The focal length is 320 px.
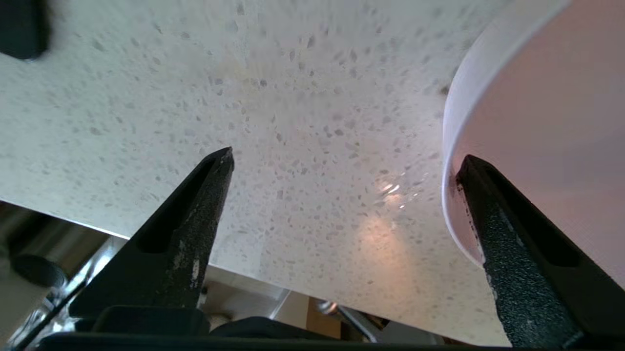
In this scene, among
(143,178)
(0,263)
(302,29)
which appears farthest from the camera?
(0,263)

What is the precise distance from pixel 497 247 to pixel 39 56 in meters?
0.179

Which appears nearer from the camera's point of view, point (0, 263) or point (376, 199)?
point (376, 199)

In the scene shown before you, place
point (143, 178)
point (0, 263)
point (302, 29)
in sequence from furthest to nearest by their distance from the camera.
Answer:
point (0, 263), point (143, 178), point (302, 29)

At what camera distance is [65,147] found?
152mm

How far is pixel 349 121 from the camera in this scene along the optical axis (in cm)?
13.9

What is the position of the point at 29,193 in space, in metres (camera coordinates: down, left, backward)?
(0.008, 0.154, -0.170)

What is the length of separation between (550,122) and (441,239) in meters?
0.080

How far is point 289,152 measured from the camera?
0.149 m

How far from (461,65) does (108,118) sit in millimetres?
151

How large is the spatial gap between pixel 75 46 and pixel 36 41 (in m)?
0.013

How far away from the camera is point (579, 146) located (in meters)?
0.134

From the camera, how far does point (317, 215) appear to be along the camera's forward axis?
171mm

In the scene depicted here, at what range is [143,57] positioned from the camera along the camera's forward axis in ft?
0.411

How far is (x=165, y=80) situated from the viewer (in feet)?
0.428

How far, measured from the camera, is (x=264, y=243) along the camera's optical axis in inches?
7.32

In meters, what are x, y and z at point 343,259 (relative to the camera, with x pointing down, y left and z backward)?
(0.048, -0.018, -0.191)

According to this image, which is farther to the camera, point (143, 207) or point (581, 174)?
point (143, 207)

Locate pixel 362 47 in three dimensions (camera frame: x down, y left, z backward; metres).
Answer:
(-0.050, -0.019, -0.121)

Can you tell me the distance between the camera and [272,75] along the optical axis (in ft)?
0.421

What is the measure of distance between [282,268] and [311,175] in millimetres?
74

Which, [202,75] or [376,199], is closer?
[202,75]

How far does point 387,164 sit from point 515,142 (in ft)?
0.177
